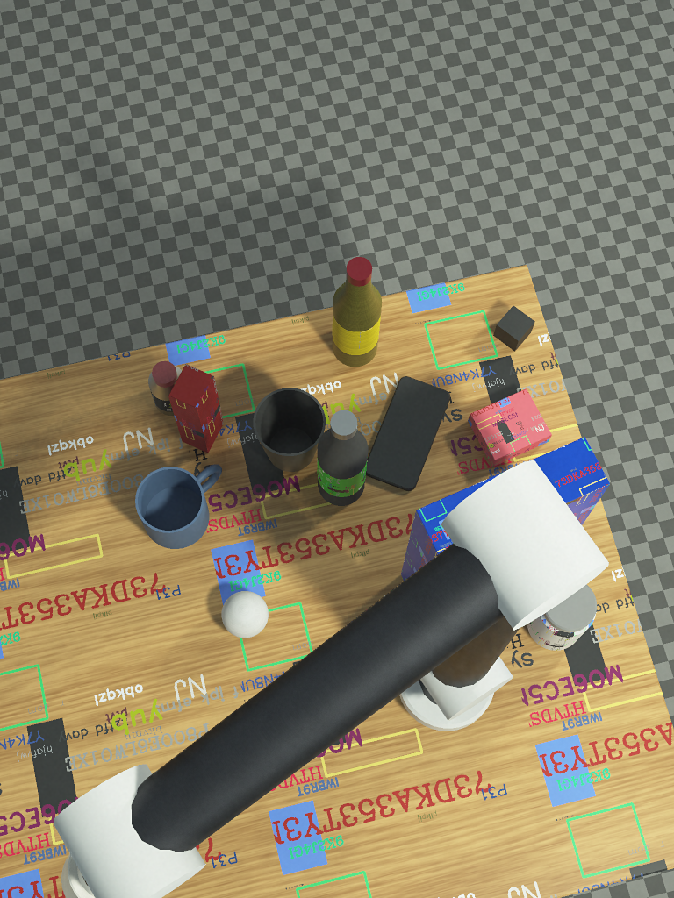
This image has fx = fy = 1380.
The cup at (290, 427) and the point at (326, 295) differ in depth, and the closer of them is the cup at (290, 427).
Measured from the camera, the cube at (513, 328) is 1.78 meters away.
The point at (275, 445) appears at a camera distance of 1.76 meters.
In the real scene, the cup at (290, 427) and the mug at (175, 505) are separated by 0.18 meters, point to point.
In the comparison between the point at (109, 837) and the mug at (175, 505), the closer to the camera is the point at (109, 837).
